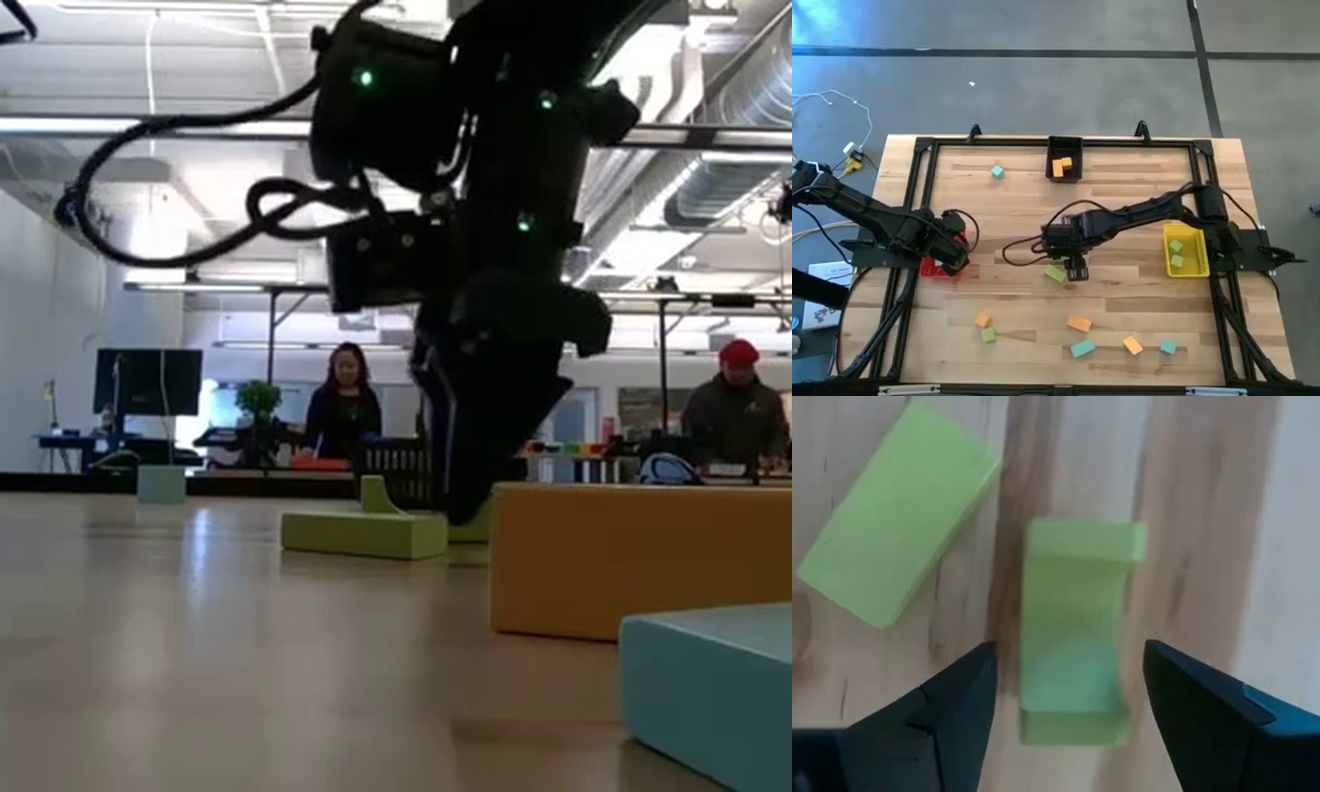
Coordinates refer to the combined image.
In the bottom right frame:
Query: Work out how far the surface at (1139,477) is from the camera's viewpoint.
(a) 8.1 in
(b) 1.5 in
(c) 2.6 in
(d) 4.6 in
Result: d
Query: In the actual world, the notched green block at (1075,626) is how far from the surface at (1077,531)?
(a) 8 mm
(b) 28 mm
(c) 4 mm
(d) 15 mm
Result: b
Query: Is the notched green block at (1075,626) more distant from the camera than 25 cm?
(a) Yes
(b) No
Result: b
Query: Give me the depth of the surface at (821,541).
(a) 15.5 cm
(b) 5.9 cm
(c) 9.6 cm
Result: c
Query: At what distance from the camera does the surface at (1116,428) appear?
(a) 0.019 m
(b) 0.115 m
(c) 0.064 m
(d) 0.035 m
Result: b
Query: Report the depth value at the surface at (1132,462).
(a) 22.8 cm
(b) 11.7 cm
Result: b
